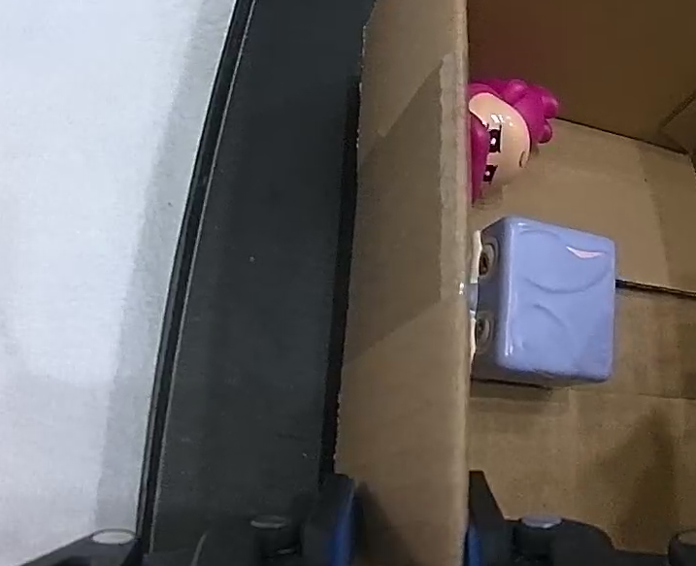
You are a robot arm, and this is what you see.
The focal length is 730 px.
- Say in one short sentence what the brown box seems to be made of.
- The box seems to be made of cardboard.
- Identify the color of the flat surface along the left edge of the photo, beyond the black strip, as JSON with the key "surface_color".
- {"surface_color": "white"}
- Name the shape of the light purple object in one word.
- Cube
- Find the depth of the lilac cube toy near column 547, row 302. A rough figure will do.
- 19 cm
